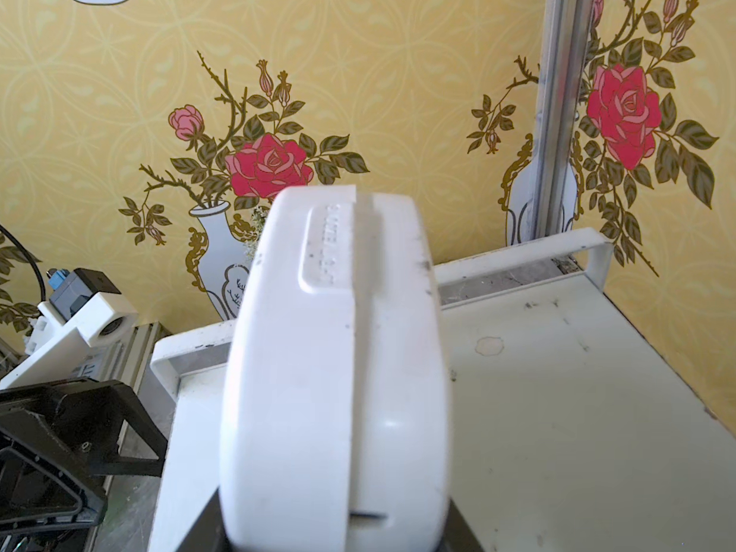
**Question:** I need to know whether the board at column 573, row 403 is less than 3 inches from the hand's fingertips. (yes/no)
**Answer:** No

